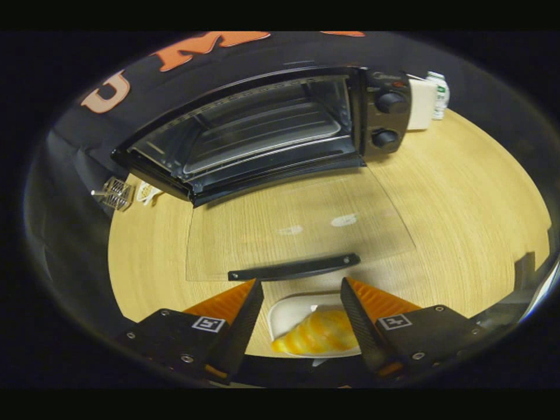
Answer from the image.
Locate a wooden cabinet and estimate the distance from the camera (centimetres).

I can't tell, because I don't see any wooden cabinet.

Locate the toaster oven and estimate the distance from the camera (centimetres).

column 266, row 131, 26.4 cm

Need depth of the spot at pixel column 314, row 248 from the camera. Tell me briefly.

About 22.9 cm from the camera.

